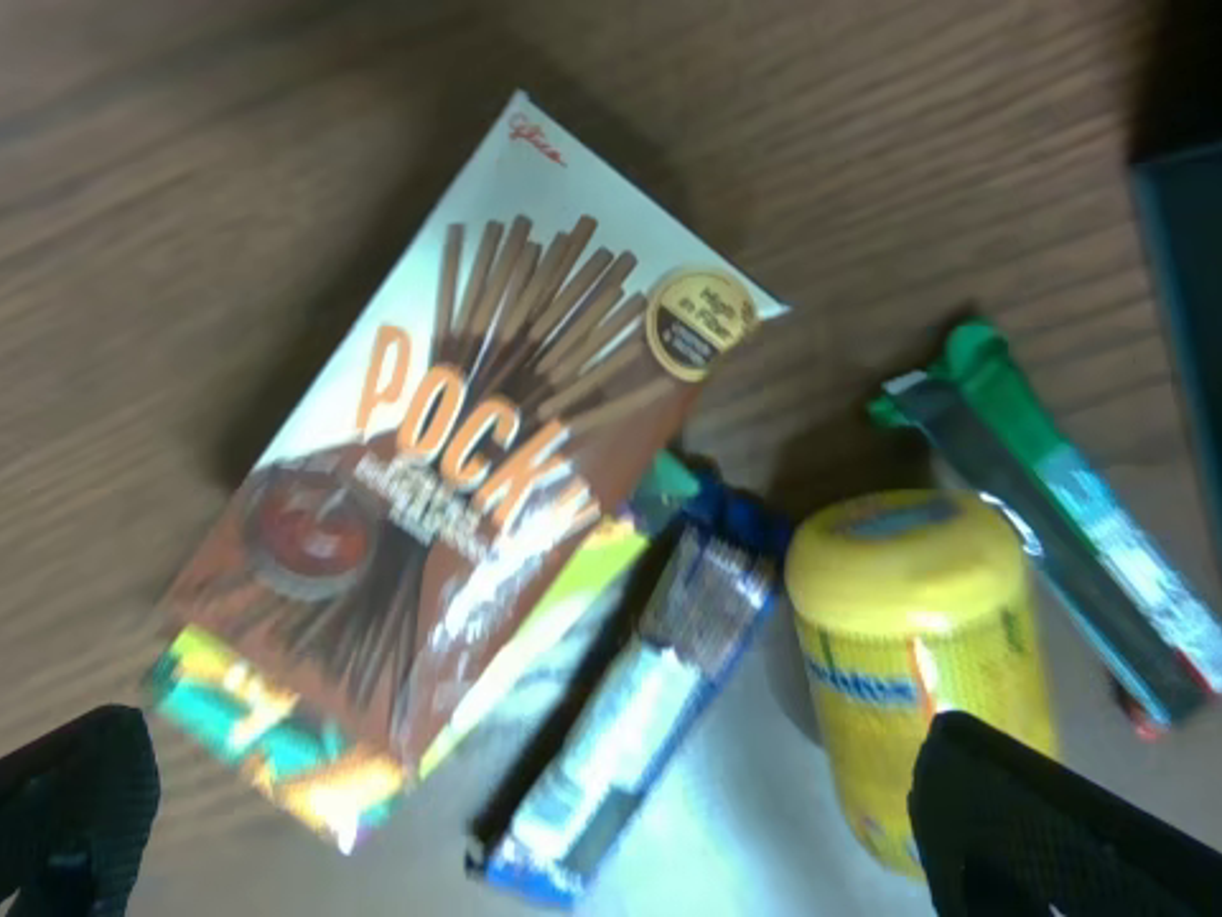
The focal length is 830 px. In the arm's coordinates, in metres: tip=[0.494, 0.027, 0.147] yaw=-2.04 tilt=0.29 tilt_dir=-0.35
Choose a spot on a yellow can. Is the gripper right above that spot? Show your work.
Yellow can: pixel (907, 569)
Where the gripper would land: (536, 542)
Offset right in the picture ≈ 0.086 m
Offset up in the picture ≈ -0.007 m
Picture right, in the arm's axes = (cos(yaw), sin(yaw)) = (cos(-2.04), sin(-2.04)) = (-0.452, -0.892)
Picture up, in the arm's axes = (-sin(yaw), cos(yaw)) = (0.892, -0.452)
Move = offset right × picture right + offset up × picture up = 0.086 × (-0.452, -0.892) + (-0.007) × (0.892, -0.452) = (-0.045, -0.074) m
Target = tip + move = (0.494, 0.027) + (-0.045, -0.074) = (0.449, -0.047) m
Length of the move = √((-0.045)² + (-0.074)²) = 0.087 m
Lined up (within 0.02 m)? 0.087 ≥ 0.02, so no
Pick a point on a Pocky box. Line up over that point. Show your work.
Pocky box: pixel (500, 398)
Where the gripper would land: (536, 542)
Offset right in the picture ≈ -0.009 m
Offset up in the picture ≈ 0.033 m
Picture right, in the arm's axes = (cos(yaw), sin(yaw)) = (cos(-2.04), sin(-2.04)) = (-0.452, -0.892)
Picture up, in the arm's axes = (-sin(yaw), cos(yaw)) = (0.892, -0.452)
Move = offset right × picture right + offset up × picture up = -0.009 × (-0.452, -0.892) + 0.033 × (0.892, -0.452) = (0.034, -0.007) m
Target = tip + move = (0.494, 0.027) + (0.034, -0.007) = (0.528, 0.020) m
Length of the move = √(0.034² + (-0.007)²) = 0.035 m
Lined up before the move (within 0.02 m)? 0.035 ≥ 0.02, so no
